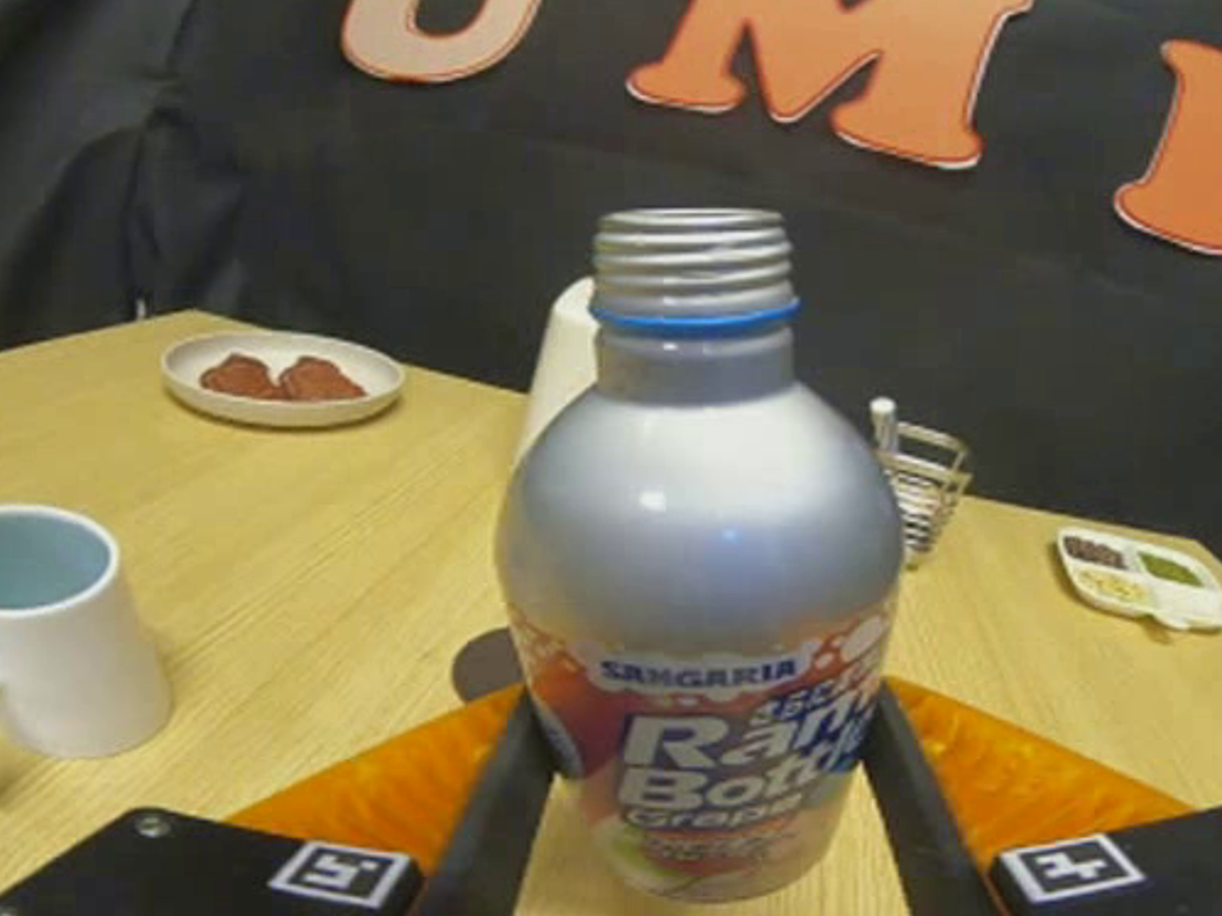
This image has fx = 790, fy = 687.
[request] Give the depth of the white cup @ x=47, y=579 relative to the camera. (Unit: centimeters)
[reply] 23 cm.
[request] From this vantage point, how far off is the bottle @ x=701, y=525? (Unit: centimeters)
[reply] 10 cm.
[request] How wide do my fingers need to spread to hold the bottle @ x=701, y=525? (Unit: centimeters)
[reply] 6 cm.
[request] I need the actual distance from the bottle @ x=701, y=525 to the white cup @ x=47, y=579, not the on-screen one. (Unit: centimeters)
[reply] 29 cm.
